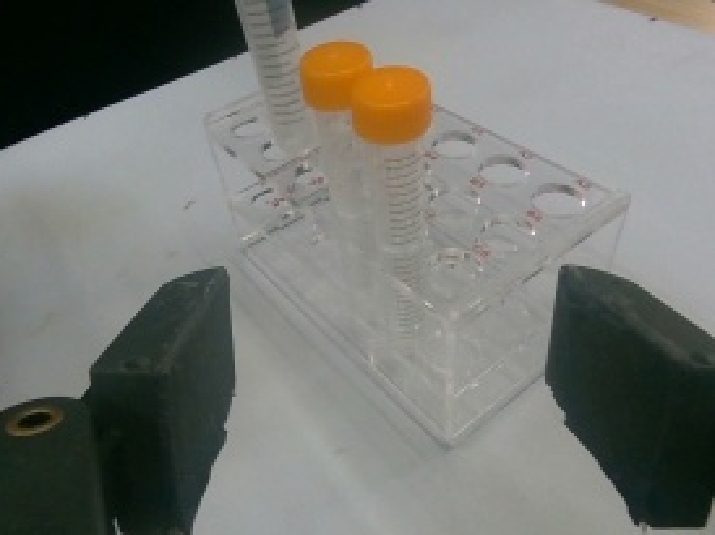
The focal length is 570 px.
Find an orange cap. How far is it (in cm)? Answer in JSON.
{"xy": [392, 103], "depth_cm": 14.0}
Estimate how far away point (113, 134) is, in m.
0.39
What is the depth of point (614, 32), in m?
0.41
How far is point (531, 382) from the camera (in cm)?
22.3
